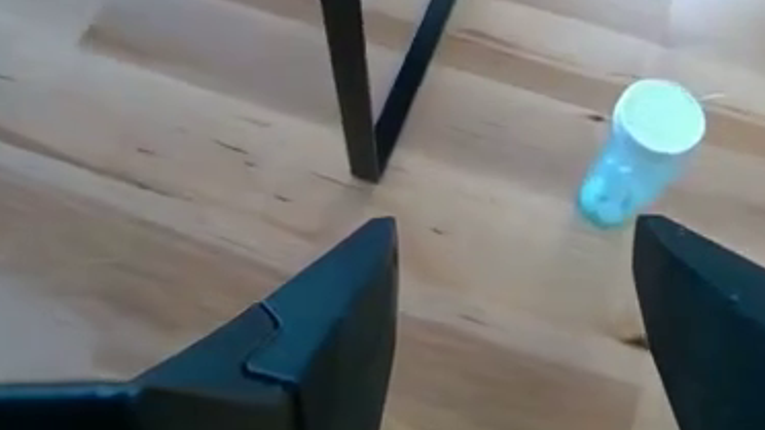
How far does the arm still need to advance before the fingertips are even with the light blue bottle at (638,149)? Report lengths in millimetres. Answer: 87
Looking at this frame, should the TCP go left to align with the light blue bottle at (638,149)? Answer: No
